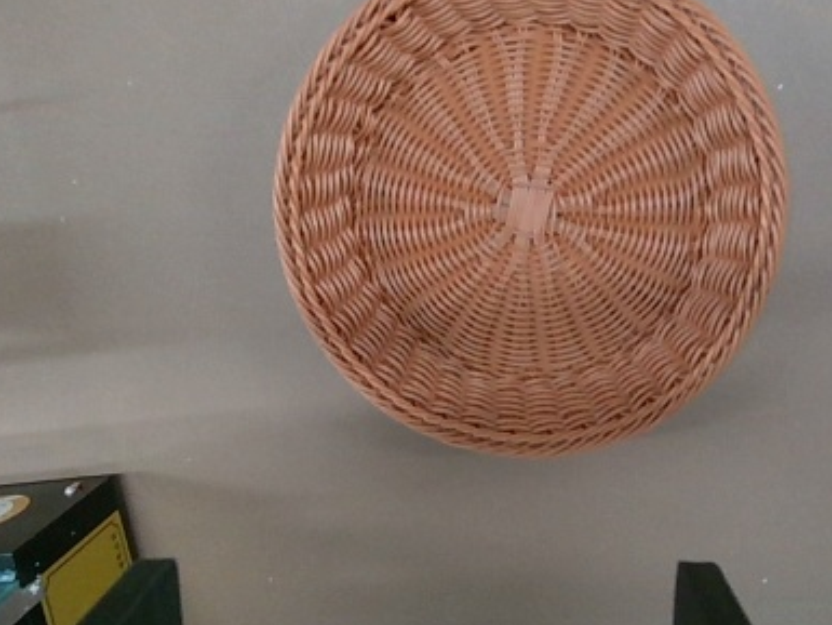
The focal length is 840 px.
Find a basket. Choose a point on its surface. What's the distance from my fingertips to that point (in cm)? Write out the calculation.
Where the fingertips would meet: at (434, 574), depth ≈ 16.3 cm
Basket: at (530, 184), depth ≈ 51.7 cm
Forward = object depth − fingertip depth = 51.7 − 16.3 = 35.4 cm
Right of the fingertips ≈ 3.3 cm
Down from the fingertips ≈ -12.7 cm
Straight-line distance = √(forward² + right² + down²) = √(35.4² + 3.3² + (-12.7)²) = 37.8 cm
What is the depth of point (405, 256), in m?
0.533
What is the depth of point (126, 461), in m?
0.591
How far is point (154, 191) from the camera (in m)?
0.546
